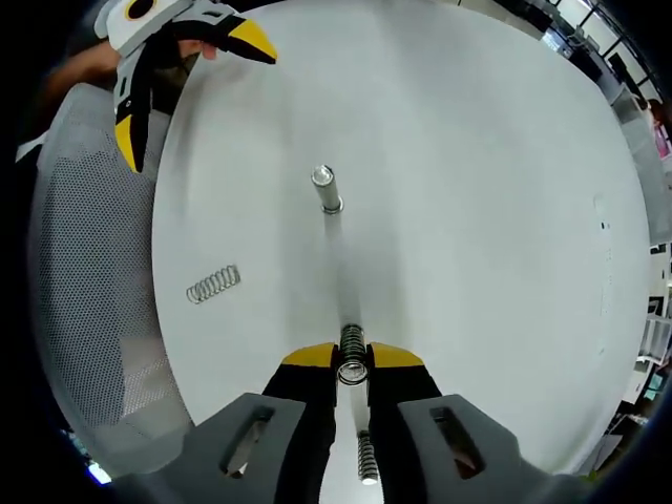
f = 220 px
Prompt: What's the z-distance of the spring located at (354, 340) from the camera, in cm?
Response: about 12.7 cm

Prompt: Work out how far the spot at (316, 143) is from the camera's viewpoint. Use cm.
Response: about 16.6 cm

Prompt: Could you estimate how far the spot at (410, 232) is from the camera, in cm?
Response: about 15.7 cm

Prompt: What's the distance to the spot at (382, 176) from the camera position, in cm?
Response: about 16.2 cm

